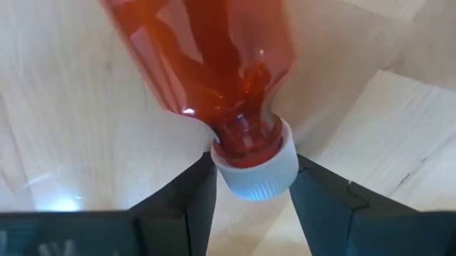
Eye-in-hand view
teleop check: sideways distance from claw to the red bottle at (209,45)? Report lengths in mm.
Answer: Left 15 mm.
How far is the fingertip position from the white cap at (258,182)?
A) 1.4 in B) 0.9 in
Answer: B)
